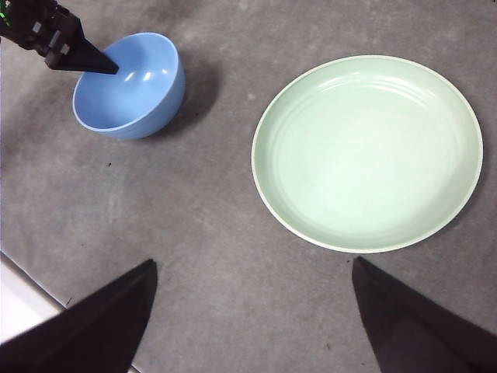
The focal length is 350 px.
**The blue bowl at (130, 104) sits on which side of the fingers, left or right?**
Left.

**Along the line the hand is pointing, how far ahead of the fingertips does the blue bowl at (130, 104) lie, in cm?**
Around 34.0 cm.

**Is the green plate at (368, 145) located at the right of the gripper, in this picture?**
Yes.

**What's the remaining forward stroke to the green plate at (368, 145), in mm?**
Around 227 mm.

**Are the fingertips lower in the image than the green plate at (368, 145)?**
Yes.

